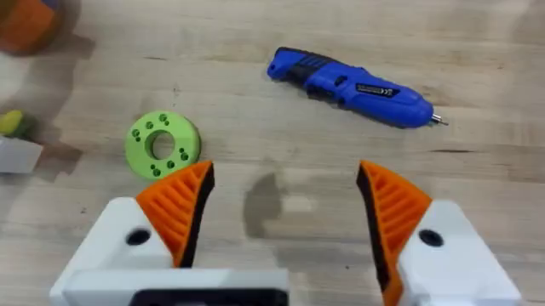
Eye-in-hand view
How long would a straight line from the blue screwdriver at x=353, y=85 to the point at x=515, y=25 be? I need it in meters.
0.257 m
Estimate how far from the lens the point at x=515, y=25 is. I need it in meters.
0.421 m
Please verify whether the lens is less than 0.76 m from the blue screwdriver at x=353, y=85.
yes
